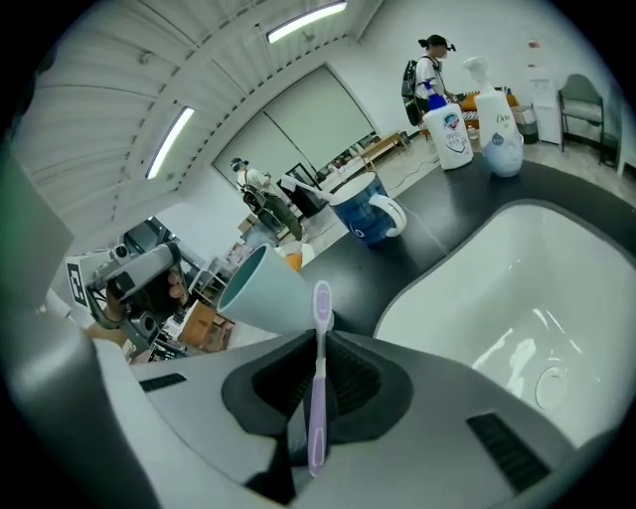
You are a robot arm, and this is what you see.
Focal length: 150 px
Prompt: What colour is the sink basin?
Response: White

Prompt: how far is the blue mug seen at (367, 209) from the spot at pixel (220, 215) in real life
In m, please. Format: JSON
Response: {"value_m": 4.55}

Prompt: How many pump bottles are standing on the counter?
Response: Two

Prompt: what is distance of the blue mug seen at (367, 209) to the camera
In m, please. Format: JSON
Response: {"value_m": 0.18}

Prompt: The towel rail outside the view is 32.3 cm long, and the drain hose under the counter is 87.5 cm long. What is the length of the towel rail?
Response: The towel rail is 32.3 cm long.

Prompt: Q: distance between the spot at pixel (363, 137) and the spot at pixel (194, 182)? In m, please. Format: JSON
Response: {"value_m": 4.50}

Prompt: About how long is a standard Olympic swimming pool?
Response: A standard Olympic swimming pool is 50 metres long.

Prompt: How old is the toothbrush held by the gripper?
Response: Can't tell from the photo

